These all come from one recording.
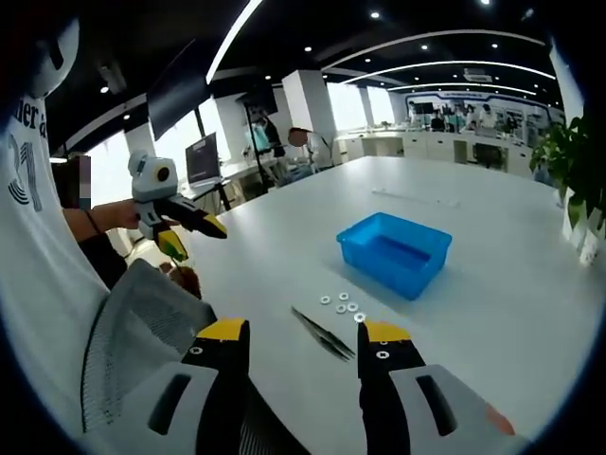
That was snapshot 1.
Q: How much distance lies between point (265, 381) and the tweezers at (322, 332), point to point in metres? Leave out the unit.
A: 0.098
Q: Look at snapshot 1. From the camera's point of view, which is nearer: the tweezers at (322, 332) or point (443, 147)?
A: tweezers at (322, 332)
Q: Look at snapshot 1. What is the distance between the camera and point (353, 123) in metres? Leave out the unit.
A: 4.562
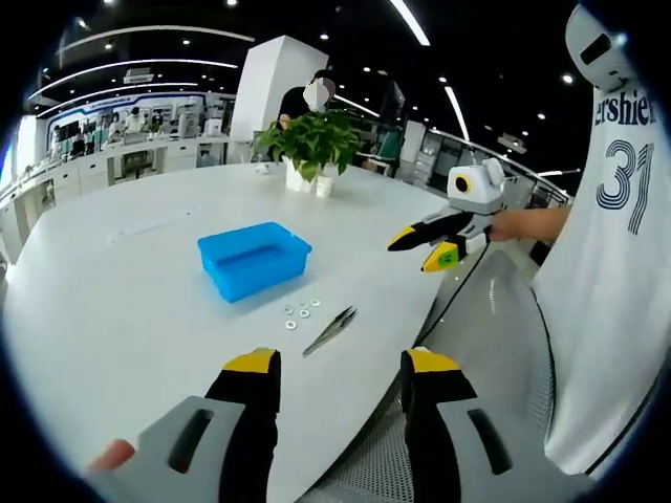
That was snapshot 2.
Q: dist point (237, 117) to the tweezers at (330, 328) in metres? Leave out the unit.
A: 3.907
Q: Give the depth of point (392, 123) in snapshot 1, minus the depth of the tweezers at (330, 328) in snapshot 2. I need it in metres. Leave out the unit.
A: 4.408
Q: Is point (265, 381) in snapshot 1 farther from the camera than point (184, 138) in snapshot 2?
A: no
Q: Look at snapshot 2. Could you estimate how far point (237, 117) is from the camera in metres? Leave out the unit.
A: 2.906
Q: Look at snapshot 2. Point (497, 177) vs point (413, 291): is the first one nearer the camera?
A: yes
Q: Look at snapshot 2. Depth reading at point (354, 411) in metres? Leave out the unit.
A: 0.194
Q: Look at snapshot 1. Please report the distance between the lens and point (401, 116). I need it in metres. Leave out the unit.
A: 4.734
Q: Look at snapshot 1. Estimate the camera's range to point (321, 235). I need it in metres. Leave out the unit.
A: 0.459
